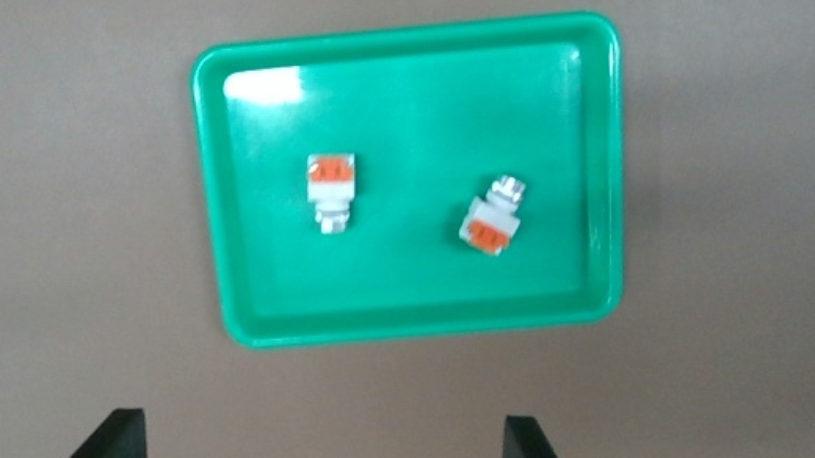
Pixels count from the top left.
Q1. gripper pushed 21 centimetres where it points... still short of the green tray at pixel [408, 121]? Answer "none" if you can't see it.
A1. yep

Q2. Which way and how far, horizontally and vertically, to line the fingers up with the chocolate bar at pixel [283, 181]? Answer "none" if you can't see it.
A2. none

